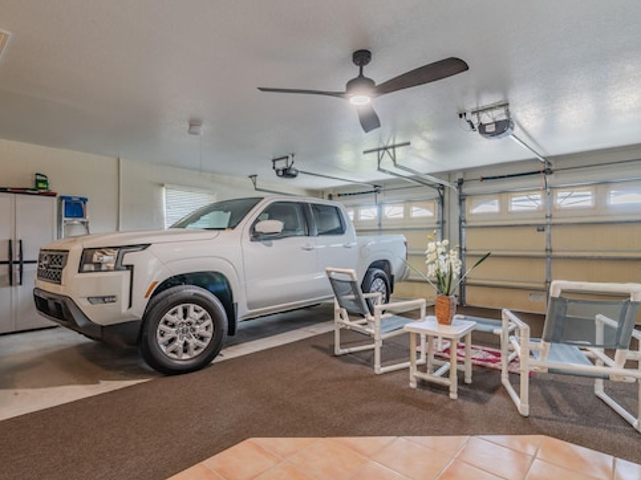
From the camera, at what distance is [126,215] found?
6.06m

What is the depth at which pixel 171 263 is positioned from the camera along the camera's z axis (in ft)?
10.3

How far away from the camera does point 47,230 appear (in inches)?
189

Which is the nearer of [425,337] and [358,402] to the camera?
[358,402]

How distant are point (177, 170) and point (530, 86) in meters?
5.92

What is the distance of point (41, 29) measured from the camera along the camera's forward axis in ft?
7.63

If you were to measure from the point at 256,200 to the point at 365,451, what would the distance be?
2897 mm

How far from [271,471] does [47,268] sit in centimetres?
284

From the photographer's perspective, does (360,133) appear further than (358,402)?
Yes

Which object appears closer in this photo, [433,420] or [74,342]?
[433,420]

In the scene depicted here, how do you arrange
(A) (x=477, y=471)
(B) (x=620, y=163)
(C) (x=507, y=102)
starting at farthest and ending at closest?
(B) (x=620, y=163)
(C) (x=507, y=102)
(A) (x=477, y=471)

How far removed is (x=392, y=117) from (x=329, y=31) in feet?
6.66

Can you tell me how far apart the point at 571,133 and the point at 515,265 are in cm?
274

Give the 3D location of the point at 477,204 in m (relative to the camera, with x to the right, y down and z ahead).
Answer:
(3.24, -0.73, 7.49)

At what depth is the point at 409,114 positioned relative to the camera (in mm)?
4270

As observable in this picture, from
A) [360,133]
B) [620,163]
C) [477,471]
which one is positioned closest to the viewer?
[477,471]

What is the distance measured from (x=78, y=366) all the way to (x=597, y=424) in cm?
438

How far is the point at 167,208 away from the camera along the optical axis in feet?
21.8

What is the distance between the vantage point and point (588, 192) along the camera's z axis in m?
6.35

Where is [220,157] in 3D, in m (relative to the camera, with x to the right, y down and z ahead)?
(-1.78, -1.46, 6.00)

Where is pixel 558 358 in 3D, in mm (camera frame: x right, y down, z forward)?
(1675, 847, 2579)

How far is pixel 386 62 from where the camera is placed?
2.95 meters

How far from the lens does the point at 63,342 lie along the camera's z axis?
13.4 ft
